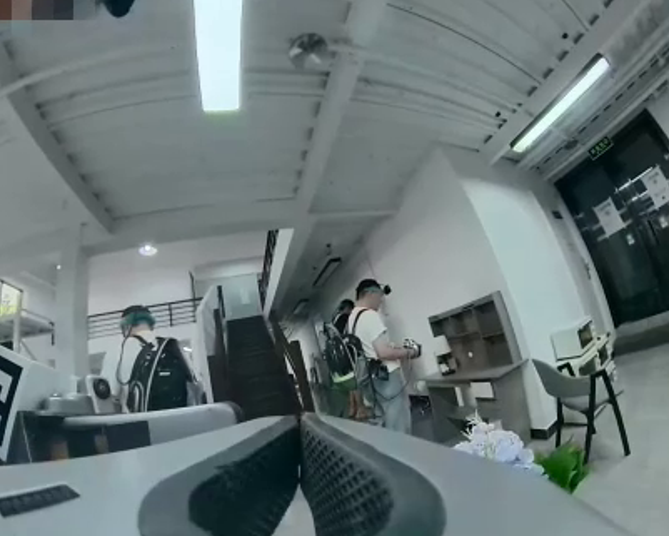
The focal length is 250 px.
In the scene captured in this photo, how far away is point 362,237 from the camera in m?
4.635

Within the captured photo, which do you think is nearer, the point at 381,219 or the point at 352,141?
the point at 352,141

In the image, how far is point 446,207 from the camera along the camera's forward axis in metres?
2.863

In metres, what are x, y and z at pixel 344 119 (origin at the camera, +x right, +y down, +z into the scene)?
(0.121, -1.409, 2.273)

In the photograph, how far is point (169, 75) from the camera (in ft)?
4.517

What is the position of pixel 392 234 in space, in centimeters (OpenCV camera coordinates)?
(88.3, -50.6, 385.3)

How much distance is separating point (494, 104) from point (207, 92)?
290.9 cm

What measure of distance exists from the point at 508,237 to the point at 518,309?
0.815 metres

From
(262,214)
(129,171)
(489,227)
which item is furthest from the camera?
(262,214)

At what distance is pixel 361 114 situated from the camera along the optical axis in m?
2.266

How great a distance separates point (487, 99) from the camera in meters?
2.360

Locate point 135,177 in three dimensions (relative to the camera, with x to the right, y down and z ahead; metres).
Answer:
(-1.930, -0.948, 2.023)

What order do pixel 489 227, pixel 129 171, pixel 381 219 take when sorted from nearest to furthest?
1. pixel 129 171
2. pixel 489 227
3. pixel 381 219

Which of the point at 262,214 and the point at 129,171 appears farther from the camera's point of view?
the point at 262,214

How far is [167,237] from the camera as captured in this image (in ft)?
8.500

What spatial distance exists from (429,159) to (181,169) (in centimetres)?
279.2

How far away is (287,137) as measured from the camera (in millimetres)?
2287

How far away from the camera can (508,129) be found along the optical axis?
274.7 centimetres

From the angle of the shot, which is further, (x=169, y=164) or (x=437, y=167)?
(x=437, y=167)

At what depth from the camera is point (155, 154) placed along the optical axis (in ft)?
6.259

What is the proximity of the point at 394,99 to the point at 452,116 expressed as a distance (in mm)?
805

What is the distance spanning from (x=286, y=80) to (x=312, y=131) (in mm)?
589

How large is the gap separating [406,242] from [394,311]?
1.111m
